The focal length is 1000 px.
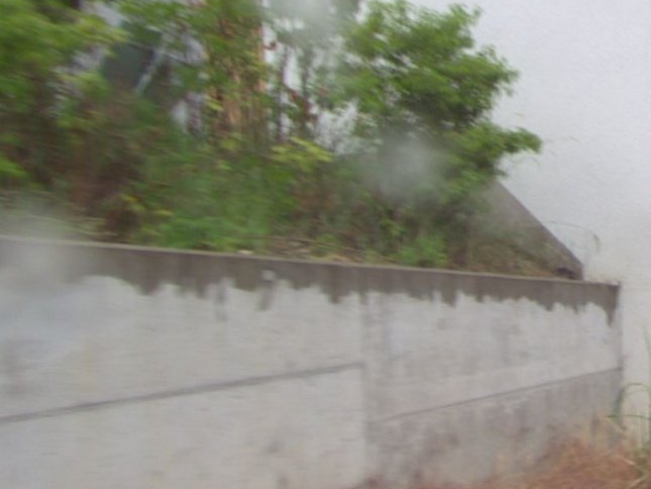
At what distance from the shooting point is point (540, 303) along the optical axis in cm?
614

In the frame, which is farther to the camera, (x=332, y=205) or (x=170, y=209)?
(x=332, y=205)

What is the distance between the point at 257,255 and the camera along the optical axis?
5.17m

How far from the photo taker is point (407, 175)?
6.40 m

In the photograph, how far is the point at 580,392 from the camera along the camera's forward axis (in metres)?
6.43

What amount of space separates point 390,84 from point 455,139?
1.64 ft

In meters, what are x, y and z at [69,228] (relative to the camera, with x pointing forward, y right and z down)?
(4.40, -1.01, -0.05)

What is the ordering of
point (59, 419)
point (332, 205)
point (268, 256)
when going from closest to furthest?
point (59, 419) → point (268, 256) → point (332, 205)

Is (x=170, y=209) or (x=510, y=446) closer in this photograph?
(x=170, y=209)

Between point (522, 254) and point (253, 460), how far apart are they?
2.88 m

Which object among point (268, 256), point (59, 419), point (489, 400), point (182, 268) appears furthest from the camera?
point (489, 400)

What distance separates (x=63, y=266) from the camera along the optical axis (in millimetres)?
3983

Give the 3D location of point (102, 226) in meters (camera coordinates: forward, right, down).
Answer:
(4.97, -0.99, -0.07)

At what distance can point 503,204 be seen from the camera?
7.60 metres

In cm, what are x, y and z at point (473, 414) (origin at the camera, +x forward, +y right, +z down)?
(569, 85, 94)

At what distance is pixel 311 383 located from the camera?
481cm

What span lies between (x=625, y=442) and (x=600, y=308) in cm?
92

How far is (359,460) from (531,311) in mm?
1650

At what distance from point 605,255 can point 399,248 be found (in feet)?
6.13

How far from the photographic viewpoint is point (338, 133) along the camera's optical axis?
22.3ft

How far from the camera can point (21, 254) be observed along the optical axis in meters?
3.90

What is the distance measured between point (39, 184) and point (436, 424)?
2.26m

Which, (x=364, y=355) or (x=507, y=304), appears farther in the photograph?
(x=507, y=304)
